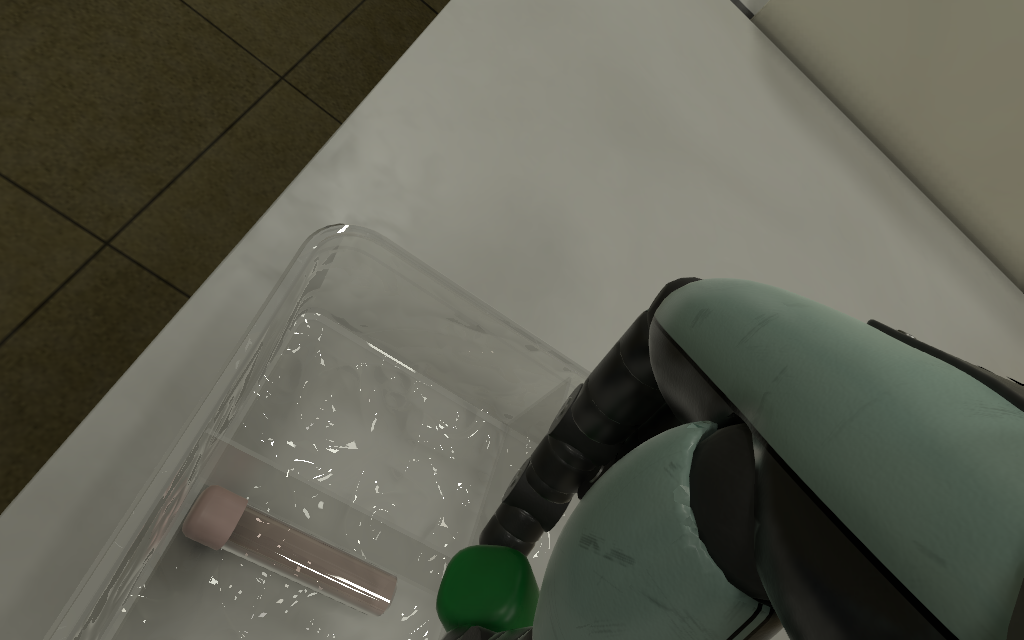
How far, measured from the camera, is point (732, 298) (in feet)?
0.371

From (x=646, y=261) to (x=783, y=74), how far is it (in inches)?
16.42

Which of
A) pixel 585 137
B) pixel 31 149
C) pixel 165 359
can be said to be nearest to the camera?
pixel 165 359

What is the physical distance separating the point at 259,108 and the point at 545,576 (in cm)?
134.2

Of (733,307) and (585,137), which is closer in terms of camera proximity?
(733,307)

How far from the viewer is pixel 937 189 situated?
0.860 metres

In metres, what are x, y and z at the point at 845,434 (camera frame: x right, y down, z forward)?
(0.035, 0.012, 0.072)

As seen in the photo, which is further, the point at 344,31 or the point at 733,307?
the point at 344,31

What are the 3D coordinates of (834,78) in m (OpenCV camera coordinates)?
(0.373, -0.279, 0.803)

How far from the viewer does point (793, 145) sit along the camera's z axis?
0.705 meters

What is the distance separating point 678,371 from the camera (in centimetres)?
11.1

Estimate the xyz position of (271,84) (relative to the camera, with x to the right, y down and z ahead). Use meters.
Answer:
(-0.458, -0.449, 1.324)

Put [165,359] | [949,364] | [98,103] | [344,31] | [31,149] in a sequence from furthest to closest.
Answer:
1. [344,31]
2. [98,103]
3. [31,149]
4. [165,359]
5. [949,364]

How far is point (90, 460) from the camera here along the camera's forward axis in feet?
0.828

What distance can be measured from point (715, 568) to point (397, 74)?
0.398 metres

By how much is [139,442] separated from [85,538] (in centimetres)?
3.7

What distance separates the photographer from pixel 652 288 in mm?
479

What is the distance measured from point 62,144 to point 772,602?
49.11 inches

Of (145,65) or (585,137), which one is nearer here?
(585,137)

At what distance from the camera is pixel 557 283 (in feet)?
1.404

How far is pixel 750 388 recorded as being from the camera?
0.295 ft

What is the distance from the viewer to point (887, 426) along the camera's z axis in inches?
2.75

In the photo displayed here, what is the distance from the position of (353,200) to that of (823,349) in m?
0.313
